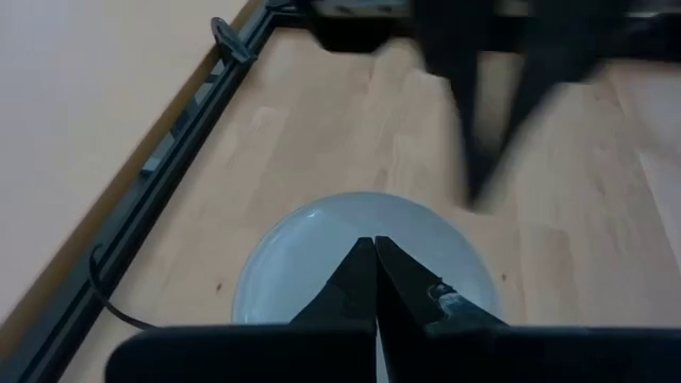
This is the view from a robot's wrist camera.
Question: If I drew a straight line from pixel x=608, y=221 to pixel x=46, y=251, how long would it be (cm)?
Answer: 52.6 cm

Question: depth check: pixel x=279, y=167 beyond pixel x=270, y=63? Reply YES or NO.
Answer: NO

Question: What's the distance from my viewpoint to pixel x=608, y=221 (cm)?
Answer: 31.8 cm

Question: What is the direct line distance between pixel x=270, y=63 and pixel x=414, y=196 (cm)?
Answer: 28.0 cm

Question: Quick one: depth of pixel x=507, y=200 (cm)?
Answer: 33.5 cm

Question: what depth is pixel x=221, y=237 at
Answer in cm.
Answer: 32.4 cm

